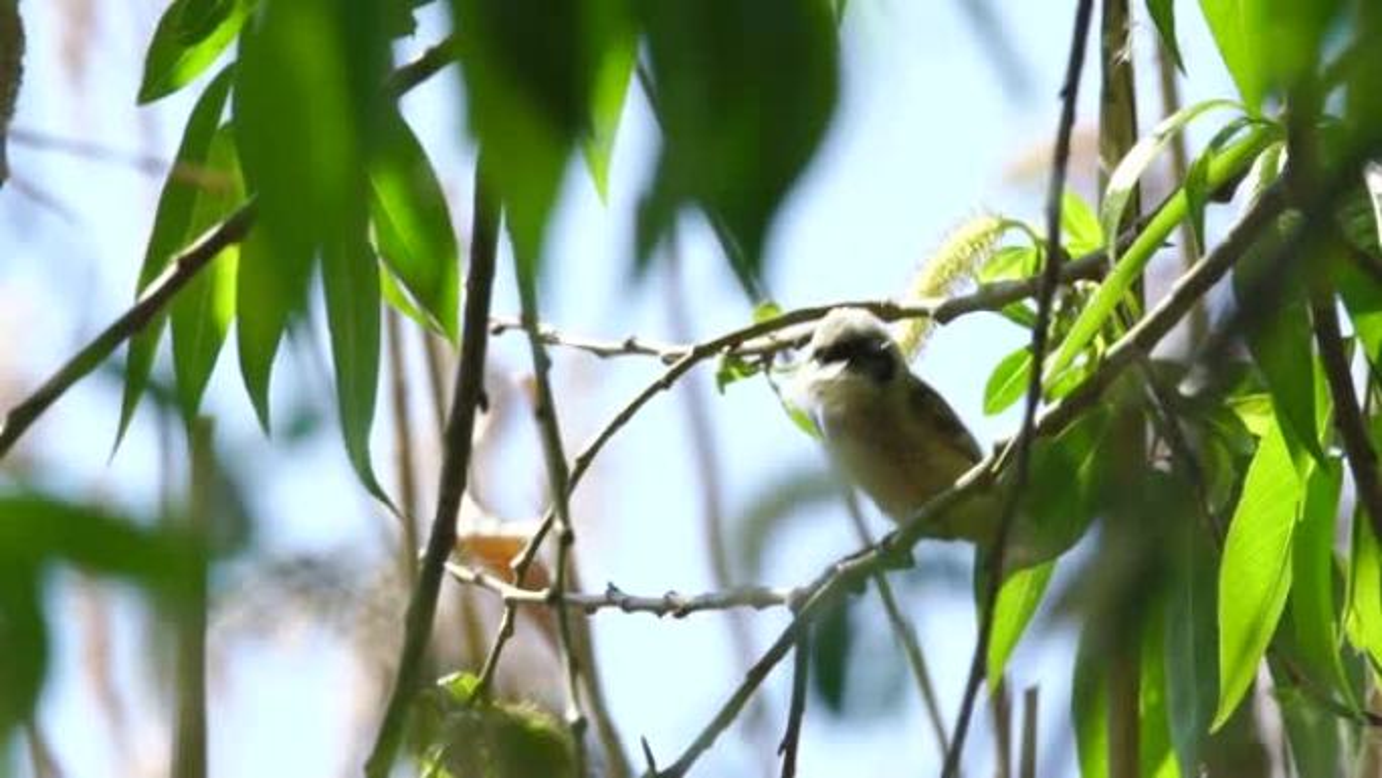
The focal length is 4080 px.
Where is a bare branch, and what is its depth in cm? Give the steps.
Position in the image: (625, 599)
Endpoints: (447, 570), (799, 599)
Size in pixels = √((799 - 447)² + (599 - 570)²) = 353 px
True size ≈ 8.6 cm
Distance from the camera = focal length · true size / size in pixels = 4080 · 8.6 / 353 = 99.4 cm
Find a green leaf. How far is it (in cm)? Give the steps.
Position in the image: (172, 235)
Endpoints: (116, 445), (225, 69)
Size in pixels = √((225 - 116)² + (445 - 69)²) = 391 px
True size ≈ 9.1 cm
Distance from the camera = focal length · true size / size in pixels = 4080 · 9.1 / 391 = 95.0 cm
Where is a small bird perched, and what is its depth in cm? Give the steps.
Position in the image: (890, 425)
Endpoints: (817, 326), (974, 540)
Size in pixels = √((974 - 817)² + (540 - 326)²) = 265 px
True size ≈ 8.6 cm
Distance from the camera = focal length · true size / size in pixels = 4080 · 8.6 / 265 = 132.4 cm
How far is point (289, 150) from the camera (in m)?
0.65
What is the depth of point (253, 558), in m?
0.65
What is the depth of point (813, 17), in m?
0.65
